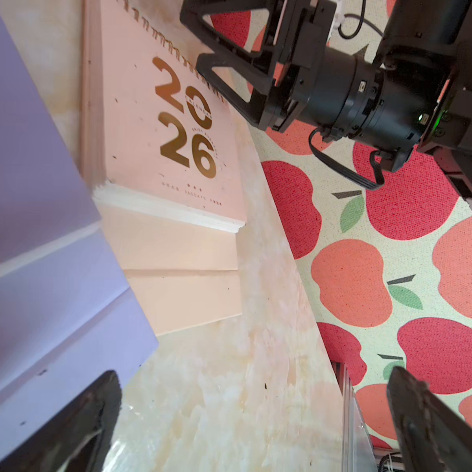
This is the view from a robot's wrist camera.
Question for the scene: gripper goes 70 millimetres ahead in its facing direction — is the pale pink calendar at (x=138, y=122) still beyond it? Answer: Yes
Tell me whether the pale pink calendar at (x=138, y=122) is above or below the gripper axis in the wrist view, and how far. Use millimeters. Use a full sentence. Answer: The end-effector-frame vertical offset from the gripper line to the pale pink calendar at (x=138, y=122) comes out to 70 millimetres up.
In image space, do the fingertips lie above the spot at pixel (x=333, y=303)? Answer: No.
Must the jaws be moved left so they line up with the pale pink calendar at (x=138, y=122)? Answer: Yes
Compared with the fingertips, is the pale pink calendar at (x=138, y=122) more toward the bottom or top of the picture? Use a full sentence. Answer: The pale pink calendar at (x=138, y=122) is closer to the top edge than the fingertips.
